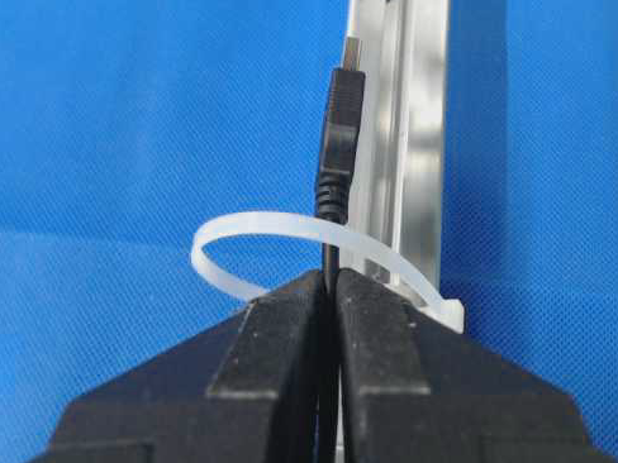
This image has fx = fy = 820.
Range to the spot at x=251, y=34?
Depth: 0.282 meters.
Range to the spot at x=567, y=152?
Depth: 0.258 meters.
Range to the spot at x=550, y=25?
Depth: 0.281 meters.
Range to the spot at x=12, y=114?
Depth: 0.272 meters.
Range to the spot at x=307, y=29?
Depth: 0.281 meters.
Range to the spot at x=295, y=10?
Depth: 0.285 meters.
